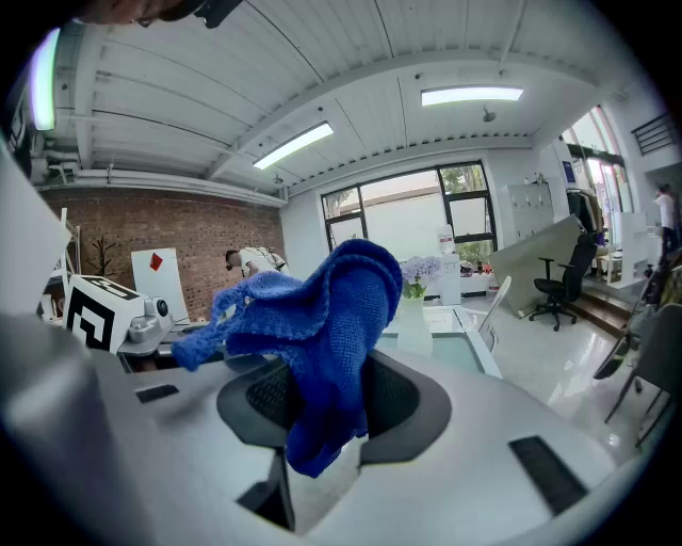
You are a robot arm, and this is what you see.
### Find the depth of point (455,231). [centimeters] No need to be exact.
about 273 centimeters

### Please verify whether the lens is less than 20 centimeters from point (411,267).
no

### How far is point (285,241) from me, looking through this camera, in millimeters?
about 4035 millimeters

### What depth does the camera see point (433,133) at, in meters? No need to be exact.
about 2.00 meters

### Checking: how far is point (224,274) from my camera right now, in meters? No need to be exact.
about 2.64 meters

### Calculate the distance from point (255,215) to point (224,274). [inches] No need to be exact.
about 59 inches

